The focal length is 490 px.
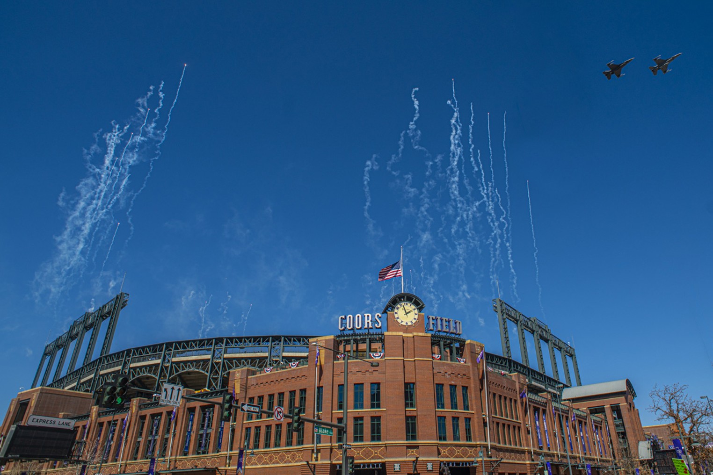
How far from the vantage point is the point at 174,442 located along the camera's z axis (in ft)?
204

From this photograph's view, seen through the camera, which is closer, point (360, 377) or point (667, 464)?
point (667, 464)

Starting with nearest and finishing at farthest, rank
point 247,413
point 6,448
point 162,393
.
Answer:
point 162,393 → point 6,448 → point 247,413

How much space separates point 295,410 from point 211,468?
34.3 m

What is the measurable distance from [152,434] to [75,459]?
31.1 ft

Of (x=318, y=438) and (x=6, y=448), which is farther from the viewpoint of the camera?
(x=318, y=438)

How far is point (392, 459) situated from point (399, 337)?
12873mm

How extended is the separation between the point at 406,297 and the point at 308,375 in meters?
14.8

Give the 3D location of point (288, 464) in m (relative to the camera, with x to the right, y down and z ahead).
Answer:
(-7.21, 24.19, 52.41)

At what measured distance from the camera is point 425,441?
5025cm

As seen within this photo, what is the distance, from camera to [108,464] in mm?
67125

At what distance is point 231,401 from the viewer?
85.5 feet

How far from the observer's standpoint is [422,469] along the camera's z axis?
49.0 meters

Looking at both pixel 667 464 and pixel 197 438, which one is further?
pixel 197 438

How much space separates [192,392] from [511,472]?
4238cm

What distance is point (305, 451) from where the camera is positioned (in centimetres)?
5203

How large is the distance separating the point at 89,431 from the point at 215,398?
2413 centimetres

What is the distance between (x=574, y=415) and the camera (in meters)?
78.4

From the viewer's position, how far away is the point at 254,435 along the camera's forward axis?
57.0 metres

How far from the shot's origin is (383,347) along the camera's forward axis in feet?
238

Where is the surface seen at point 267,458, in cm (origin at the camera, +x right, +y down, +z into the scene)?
(-982, 2449, 5441)

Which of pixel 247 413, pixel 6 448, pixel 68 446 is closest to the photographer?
pixel 6 448

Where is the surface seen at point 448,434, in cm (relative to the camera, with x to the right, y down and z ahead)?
(968, 2072, 5172)
